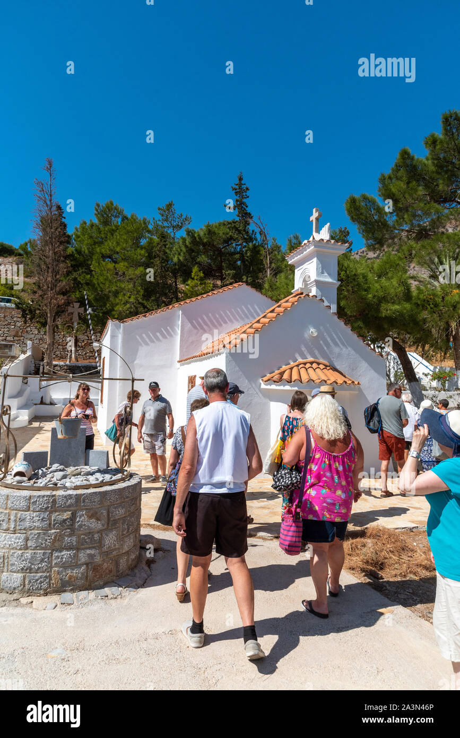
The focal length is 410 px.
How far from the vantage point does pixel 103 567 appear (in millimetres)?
3604

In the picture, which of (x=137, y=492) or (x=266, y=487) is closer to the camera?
(x=137, y=492)

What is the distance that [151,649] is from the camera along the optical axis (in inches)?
108

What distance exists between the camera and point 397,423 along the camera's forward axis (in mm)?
7535

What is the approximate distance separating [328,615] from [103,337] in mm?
13583

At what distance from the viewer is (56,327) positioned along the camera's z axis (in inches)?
1264

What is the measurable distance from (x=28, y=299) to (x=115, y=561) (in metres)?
34.7

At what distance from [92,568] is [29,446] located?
29.8 ft

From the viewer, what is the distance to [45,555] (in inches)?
134

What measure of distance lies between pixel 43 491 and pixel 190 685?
189 cm

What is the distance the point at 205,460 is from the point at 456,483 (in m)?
1.47

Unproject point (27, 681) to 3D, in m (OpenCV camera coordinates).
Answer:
(-1.17, 1.81, 2.39)

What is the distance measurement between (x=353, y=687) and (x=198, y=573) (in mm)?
1103

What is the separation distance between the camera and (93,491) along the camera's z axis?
3.55 meters

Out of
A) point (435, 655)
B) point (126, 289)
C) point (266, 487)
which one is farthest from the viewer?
point (126, 289)

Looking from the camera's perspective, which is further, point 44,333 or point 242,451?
point 44,333

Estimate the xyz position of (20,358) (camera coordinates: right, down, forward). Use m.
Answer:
(-11.39, -0.59, 22.48)

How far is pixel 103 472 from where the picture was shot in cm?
426

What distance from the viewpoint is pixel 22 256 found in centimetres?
5112

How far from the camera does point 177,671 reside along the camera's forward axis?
98.6 inches

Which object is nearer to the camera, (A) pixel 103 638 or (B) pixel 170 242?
(A) pixel 103 638

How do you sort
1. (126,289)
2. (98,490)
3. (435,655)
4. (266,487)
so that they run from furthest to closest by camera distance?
(126,289)
(266,487)
(98,490)
(435,655)

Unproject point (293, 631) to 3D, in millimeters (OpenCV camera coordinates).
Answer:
(461, 1916, 3014)
